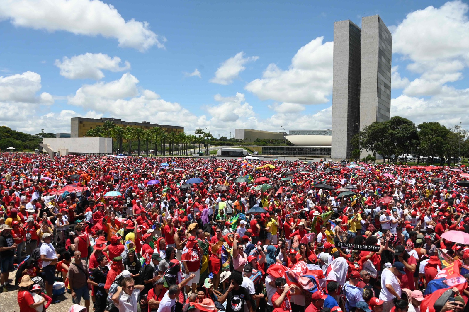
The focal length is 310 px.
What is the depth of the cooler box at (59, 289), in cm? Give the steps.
Endpoints: (57, 281), (57, 296)
Physical span ≈ 33.5 cm
Span in the image = 296 − 281 = 15 px
Distance = focal length × physical span / span in the image = 310 × 33.5 / 15 = 692.3 cm
